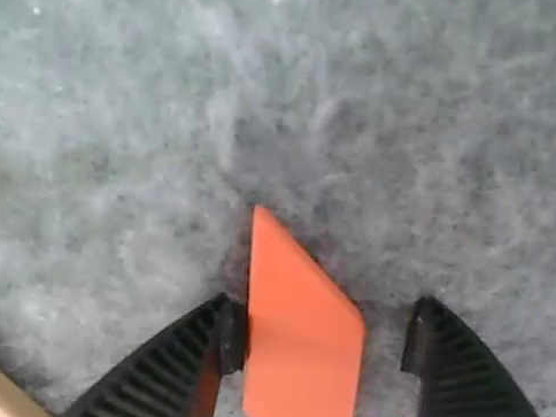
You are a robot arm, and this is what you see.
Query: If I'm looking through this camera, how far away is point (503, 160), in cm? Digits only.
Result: 10.3
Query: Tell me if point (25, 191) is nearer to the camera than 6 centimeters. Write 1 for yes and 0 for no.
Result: 0
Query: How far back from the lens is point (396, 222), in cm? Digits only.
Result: 10.8
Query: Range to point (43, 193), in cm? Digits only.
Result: 10.7
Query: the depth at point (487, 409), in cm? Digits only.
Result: 8.7
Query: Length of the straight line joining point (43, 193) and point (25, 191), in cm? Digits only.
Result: 0.3
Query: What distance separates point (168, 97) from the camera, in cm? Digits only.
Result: 10.0
